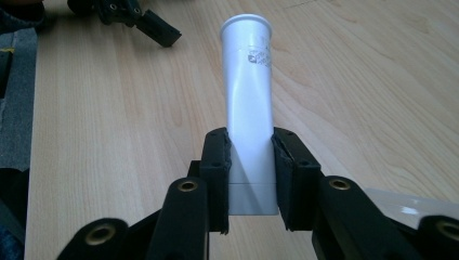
How long is the white tube, as best you can tell?
Answer: 7.4 centimetres
Depth of the white tube from the viewer?
Answer: 9.0 centimetres
How wide is the white tube, for grasping purposes?
Answer: 1.6 centimetres
